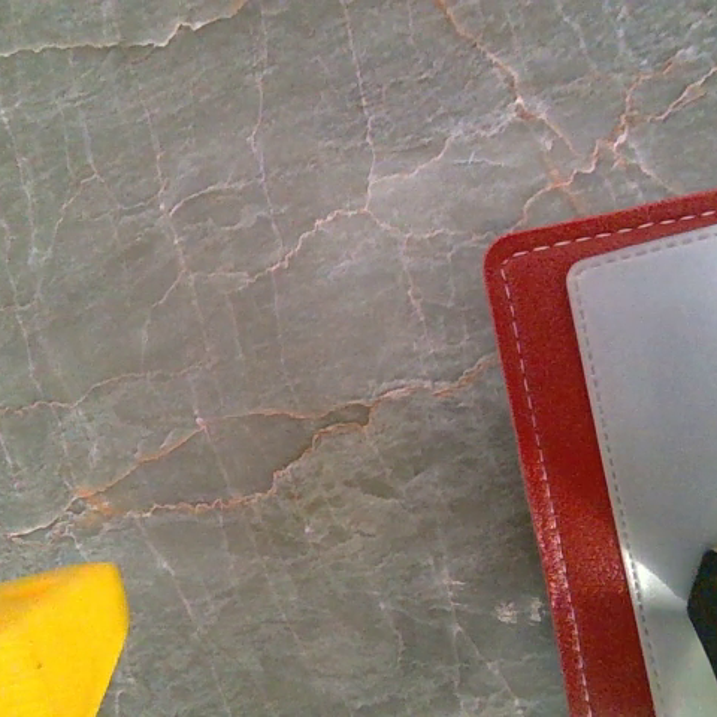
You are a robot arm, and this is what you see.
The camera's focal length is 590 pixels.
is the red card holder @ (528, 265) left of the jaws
No.
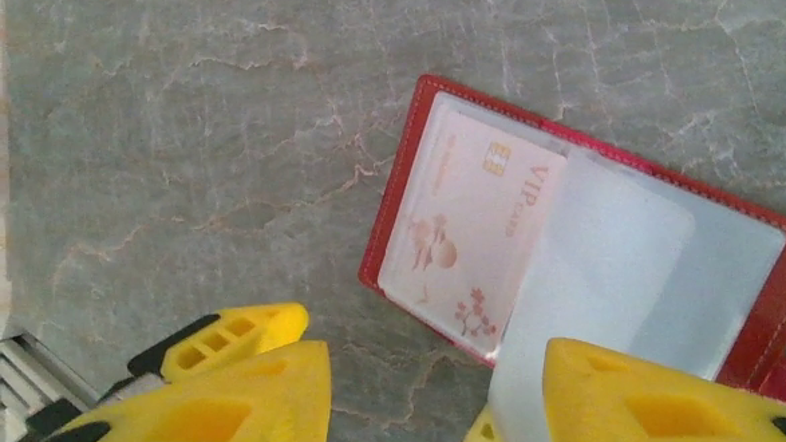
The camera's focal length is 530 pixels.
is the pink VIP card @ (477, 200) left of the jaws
No.
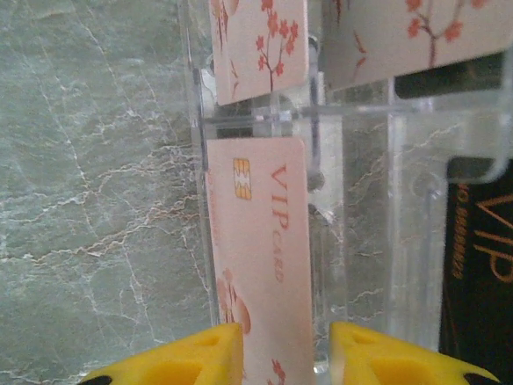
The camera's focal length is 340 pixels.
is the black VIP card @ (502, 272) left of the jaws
No.
